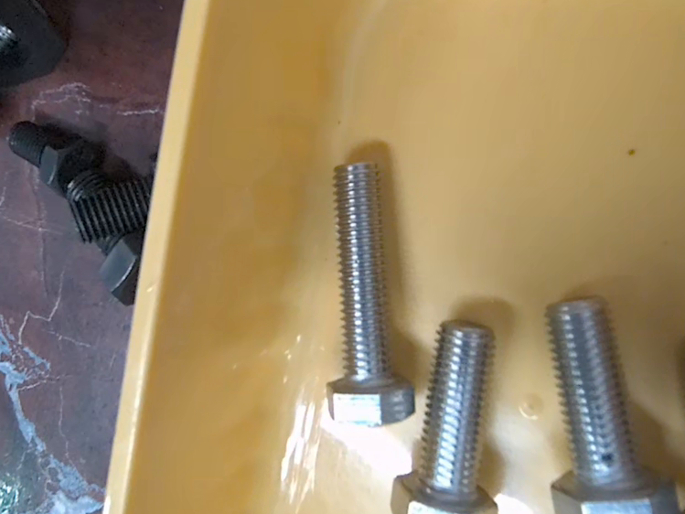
[request] Camera distance of the screw protection sleeves seen at <107, 208>?
[reply] 17.5 centimeters
[request] Need depth of the storage box seen at <198, 135> from the camera.
[reply] 12.4 centimeters
[request] What's the 3D distance the screw protection sleeves seen at <107, 208> to the storage box seen at <198, 135>?
[reply] 6.4 centimeters
[request] Depth reading at the spot at pixel <223, 354>?
[reply] 15.7 centimeters
